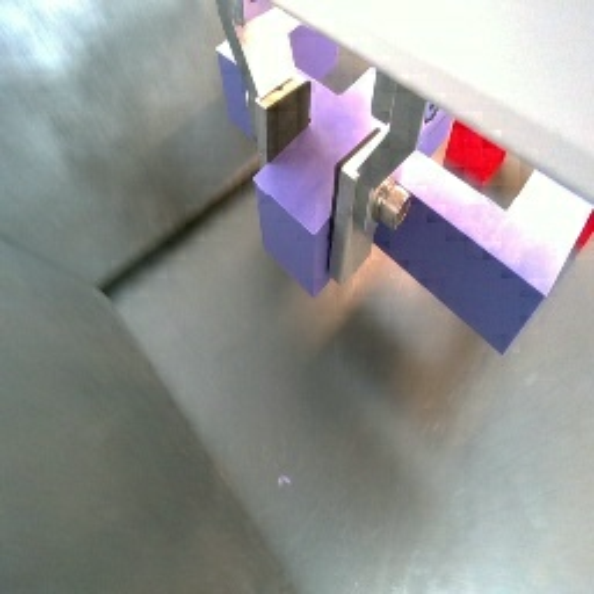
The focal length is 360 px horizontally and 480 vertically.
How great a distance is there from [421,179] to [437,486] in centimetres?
9.6

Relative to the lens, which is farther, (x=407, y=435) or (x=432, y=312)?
(x=432, y=312)

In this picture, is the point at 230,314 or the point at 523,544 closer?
the point at 523,544

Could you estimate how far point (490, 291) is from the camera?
0.13 m

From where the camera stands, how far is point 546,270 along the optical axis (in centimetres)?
12.3

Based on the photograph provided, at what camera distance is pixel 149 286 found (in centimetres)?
20.8

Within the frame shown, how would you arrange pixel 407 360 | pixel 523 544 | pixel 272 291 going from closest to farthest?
pixel 523 544 < pixel 407 360 < pixel 272 291

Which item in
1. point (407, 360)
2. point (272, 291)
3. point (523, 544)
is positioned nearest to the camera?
point (523, 544)

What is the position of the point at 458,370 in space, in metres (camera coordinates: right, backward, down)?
(0.083, -0.178, 0.026)

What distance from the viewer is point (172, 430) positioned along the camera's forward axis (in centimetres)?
15.1

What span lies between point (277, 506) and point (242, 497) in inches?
0.59

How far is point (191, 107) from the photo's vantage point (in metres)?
0.22

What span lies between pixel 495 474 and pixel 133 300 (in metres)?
0.19

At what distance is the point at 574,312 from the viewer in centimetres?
19.2

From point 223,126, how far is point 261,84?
0.10 m

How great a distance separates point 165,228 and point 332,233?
0.12 meters

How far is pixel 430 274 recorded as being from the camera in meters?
0.15

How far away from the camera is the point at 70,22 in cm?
19.5

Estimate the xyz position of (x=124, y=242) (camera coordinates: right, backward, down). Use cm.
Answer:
(-9.4, -20.5, -2.4)

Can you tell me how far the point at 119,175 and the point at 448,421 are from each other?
198 mm

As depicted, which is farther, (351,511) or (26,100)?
(26,100)

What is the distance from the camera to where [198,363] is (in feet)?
0.60

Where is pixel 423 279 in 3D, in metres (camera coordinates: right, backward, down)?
(0.057, -0.155, -0.006)
